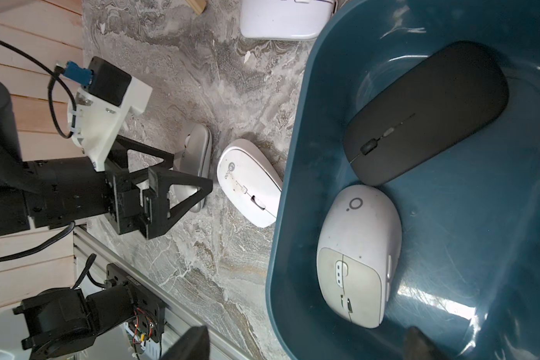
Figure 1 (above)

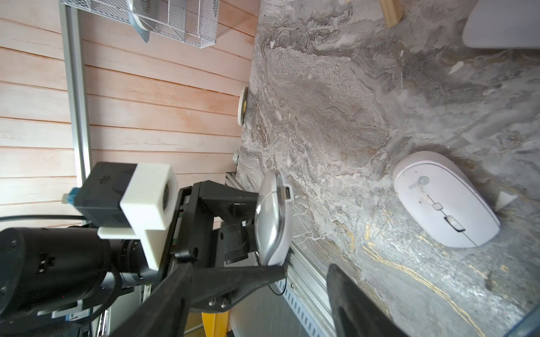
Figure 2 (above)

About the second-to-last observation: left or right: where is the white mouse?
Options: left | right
right
